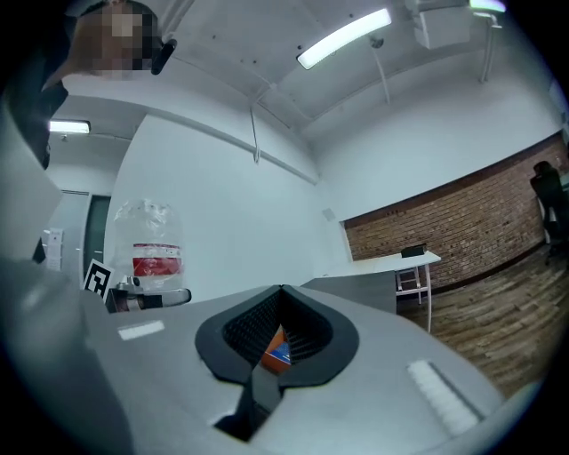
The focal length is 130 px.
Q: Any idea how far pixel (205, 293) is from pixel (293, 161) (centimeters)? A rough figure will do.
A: Between pixel (205, 293) and pixel (293, 161), the distance is 168 cm.
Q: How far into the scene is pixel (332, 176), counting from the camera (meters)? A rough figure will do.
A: Relative to the camera, pixel (332, 176) sits at a depth of 2.06 m.
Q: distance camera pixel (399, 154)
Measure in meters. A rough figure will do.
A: Pixel (399, 154) lies at roughly 1.36 m from the camera.
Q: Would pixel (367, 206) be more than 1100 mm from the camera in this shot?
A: Yep.
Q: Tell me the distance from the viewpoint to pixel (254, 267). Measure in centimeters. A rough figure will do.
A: Pixel (254, 267) has a depth from the camera of 91 cm.
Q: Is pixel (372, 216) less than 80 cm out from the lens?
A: Nope.
